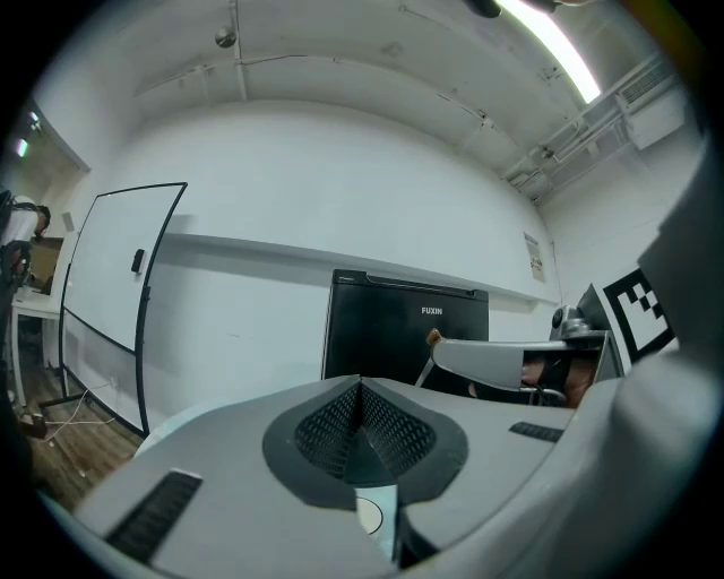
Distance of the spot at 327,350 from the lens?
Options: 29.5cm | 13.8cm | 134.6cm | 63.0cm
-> 29.5cm
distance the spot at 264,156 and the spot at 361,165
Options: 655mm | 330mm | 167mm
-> 655mm
